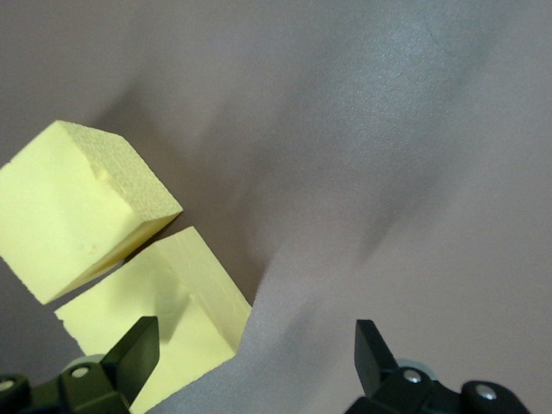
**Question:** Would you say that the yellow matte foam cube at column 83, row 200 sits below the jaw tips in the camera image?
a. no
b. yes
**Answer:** a

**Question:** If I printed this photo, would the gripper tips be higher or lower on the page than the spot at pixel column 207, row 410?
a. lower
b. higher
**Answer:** b

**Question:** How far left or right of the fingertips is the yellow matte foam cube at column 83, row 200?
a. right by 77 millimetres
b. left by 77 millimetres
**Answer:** b

